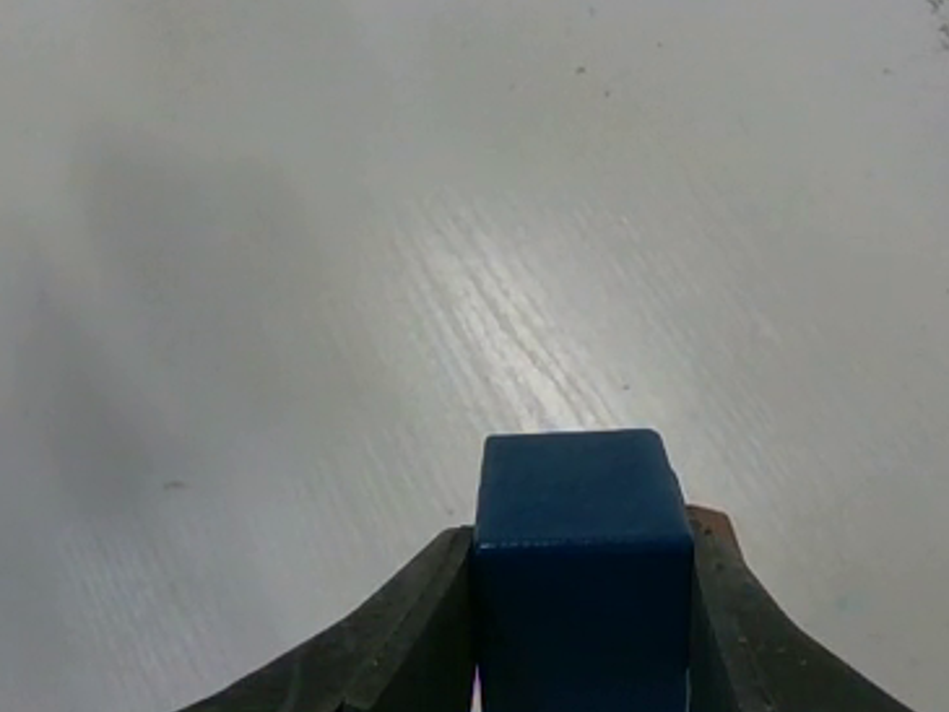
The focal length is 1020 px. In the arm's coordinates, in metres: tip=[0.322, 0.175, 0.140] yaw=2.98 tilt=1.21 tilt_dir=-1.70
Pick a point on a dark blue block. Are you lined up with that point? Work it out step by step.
Dark blue block: at (581, 531)
Spot straight below the gripper: (583, 557)
Error right in the image ≈ 0.002 m
Error up in the image ≈ 0.000 m
Image right, in the arm's axes = (cos(yaw), sin(yaw)) = (cos(2.98), sin(2.98)) = (-0.987, 0.161)
Image up, in the arm's axes = (-sin(yaw), cos(yaw)) = (-0.161, -0.987)
Move = error right * image right + error up * image up = 0.002 * (-0.987, 0.161) + 0.000 * (-0.161, -0.987) = (-0.002, 0.000) m
Target = tip + move = (0.322, 0.175) + (-0.002, 0.000) = (0.320, 0.175) m
Length of the move = sqrt((-0.002)^2 + 0.000^2) = 0.002 m
Lined up (within 0.02 m)? 0.002 < 0.02, so yes
